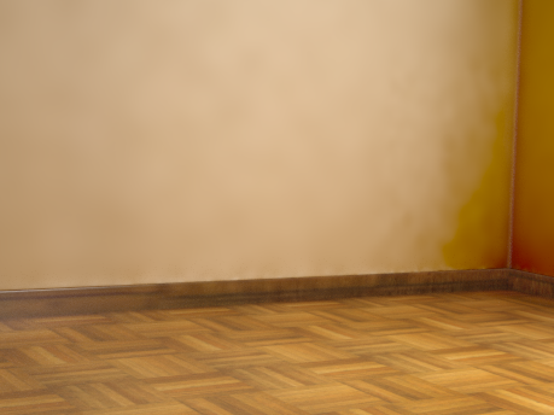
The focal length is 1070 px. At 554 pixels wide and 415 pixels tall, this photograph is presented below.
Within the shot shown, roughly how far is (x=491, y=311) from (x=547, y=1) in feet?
5.08

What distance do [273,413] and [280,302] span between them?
1717mm

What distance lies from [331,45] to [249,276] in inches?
41.3

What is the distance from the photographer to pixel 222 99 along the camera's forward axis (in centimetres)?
442

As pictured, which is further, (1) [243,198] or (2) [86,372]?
(1) [243,198]

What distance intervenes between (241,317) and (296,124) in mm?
870

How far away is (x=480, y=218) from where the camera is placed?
17.0 ft

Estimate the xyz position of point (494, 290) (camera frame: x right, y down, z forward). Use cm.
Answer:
(105, 40, 523)

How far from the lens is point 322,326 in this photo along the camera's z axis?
163 inches

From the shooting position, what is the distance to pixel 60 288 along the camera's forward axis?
4166 millimetres

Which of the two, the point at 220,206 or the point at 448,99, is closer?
the point at 220,206

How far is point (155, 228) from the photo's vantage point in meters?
4.33

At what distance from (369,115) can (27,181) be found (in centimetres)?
155

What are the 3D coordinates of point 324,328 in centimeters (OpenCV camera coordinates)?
(18, 44, 410)

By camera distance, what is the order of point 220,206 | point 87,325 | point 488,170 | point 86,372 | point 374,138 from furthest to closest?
1. point 488,170
2. point 374,138
3. point 220,206
4. point 87,325
5. point 86,372

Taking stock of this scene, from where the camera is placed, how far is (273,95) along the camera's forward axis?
14.9 ft

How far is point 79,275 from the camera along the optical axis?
4.20 metres

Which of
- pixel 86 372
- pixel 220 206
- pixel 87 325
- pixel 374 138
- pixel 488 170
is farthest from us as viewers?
pixel 488 170

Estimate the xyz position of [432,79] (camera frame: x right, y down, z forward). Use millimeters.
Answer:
(729, -595, 4967)

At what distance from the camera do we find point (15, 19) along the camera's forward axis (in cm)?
396

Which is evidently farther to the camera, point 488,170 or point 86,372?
point 488,170

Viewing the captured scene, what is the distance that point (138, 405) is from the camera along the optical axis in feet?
9.70

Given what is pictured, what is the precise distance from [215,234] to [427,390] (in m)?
1.49
